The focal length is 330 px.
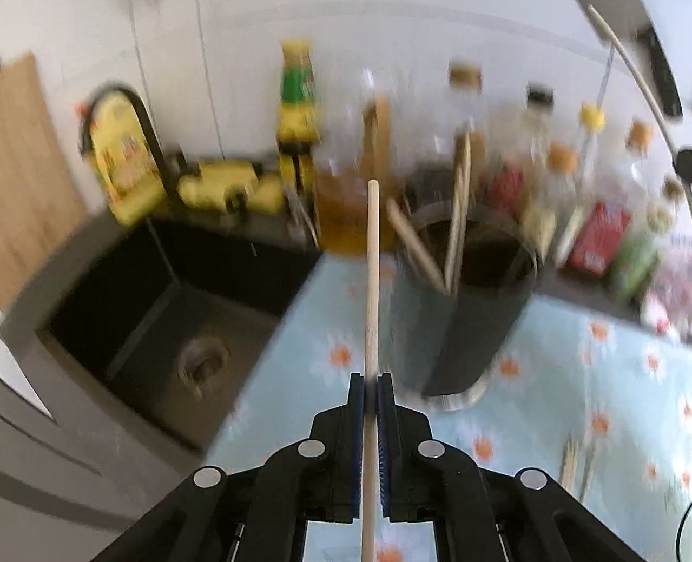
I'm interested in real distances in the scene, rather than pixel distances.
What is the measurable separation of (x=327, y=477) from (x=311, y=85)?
1.451 feet

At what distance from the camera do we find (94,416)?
0.965 ft

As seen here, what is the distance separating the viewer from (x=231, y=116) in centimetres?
51.7

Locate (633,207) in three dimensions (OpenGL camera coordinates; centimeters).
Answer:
(35.4, 10.0, -29.3)

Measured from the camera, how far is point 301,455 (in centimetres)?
7.4

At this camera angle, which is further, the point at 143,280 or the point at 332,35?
the point at 143,280

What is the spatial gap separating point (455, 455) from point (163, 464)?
32.1 centimetres

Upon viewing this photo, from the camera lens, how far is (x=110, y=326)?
53.2cm

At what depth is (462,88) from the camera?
276mm

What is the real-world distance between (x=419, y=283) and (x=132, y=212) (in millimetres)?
594

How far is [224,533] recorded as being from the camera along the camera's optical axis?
0.06 m

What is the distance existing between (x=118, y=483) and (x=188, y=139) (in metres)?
0.62

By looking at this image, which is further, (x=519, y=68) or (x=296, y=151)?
(x=296, y=151)

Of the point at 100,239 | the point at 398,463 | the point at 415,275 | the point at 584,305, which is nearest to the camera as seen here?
the point at 398,463

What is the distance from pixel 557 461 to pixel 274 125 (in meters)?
0.60

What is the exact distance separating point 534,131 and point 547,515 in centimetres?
37.8

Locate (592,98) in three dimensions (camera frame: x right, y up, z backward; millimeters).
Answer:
(293, 231, -277)

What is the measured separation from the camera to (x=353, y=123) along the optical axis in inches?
16.19

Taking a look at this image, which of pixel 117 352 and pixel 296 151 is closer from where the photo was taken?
pixel 296 151

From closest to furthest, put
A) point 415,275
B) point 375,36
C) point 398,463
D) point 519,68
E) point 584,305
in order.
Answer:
point 398,463 < point 415,275 < point 519,68 < point 375,36 < point 584,305

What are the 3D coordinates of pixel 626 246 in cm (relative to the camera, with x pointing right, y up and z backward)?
(39.2, 5.7, -34.4)

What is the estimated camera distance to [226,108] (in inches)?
20.02

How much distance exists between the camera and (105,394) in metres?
0.31
